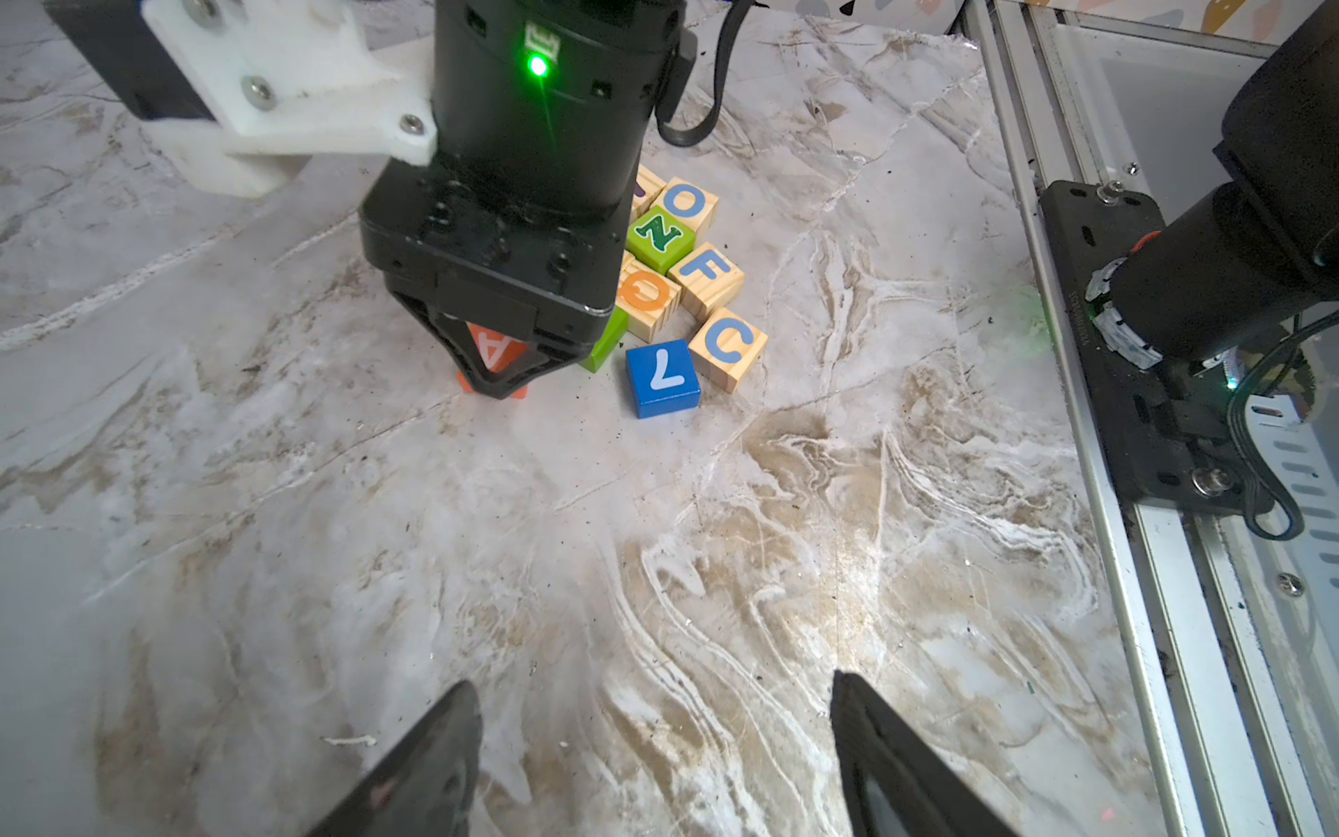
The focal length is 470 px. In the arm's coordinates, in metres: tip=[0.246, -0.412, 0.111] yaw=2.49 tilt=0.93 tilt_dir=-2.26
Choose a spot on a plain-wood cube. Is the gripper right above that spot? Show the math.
Plain-wood cube: pixel (648, 294)
Going straight down, the gripper lands at: (647, 694)
Gap right in the image ≈ -0.002 m
Gap up in the image ≈ 0.168 m
Image right, in the arm's axes = (cos(yaw), sin(yaw)) = (cos(2.49), sin(2.49)) = (-0.795, 0.606)
Image up, in the arm's axes = (-sin(yaw), cos(yaw)) = (-0.606, -0.795)
Move = gap right * image right + gap up * image up = -0.002 * (-0.795, 0.606) + 0.168 * (-0.606, -0.795) = (-0.100, -0.135) m
New position = tip + move = (0.246, -0.412) + (-0.100, -0.135) = (0.146, -0.547) m
Length of the move = sqrt((-0.100)^2 + (-0.135)^2) = 0.168 m
Lined up (within 0.02 m)? 0.168 >= 0.02, so no
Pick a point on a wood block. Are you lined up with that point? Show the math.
Wood block: pixel (708, 277)
Going straight down, the gripper lands at: (647, 694)
Gap right in the image ≈ 0.029 m
Gap up in the image ≈ 0.181 m
Image right, in the arm's axes = (cos(yaw), sin(yaw)) = (cos(2.49), sin(2.49)) = (-0.795, 0.606)
Image up, in the arm's axes = (-sin(yaw), cos(yaw)) = (-0.606, -0.795)
Move = gap right * image right + gap up * image up = 0.029 * (-0.795, 0.606) + 0.181 * (-0.606, -0.795) = (-0.133, -0.126) m
New position = tip + move = (0.246, -0.412) + (-0.133, -0.126) = (0.113, -0.538) m
Length of the move = sqrt((-0.133)^2 + (-0.126)^2) = 0.183 m
Lined up (within 0.02 m)? 0.183 >= 0.02, so no
